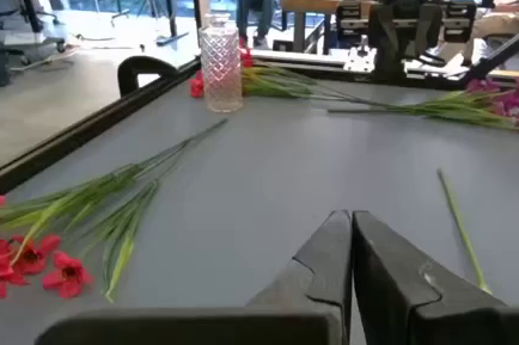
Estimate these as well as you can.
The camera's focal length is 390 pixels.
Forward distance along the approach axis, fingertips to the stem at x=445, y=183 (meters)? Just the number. 0.295
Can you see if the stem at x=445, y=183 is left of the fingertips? No.
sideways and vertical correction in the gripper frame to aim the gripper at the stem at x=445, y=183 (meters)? 0.132 to the right and 0.111 down
